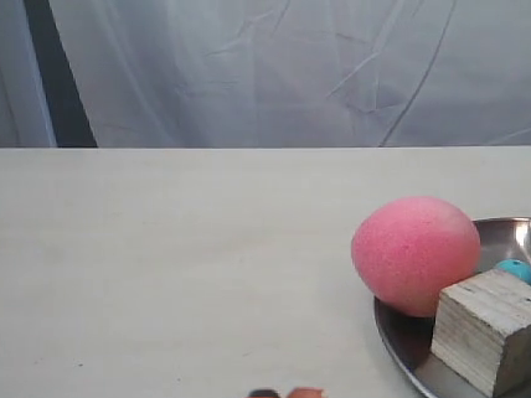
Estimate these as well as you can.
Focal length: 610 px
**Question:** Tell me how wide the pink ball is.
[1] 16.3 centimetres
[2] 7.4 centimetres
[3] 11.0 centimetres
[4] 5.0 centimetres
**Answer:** 2

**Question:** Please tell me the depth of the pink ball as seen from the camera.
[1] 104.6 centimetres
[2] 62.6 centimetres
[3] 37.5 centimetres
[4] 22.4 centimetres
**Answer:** 3

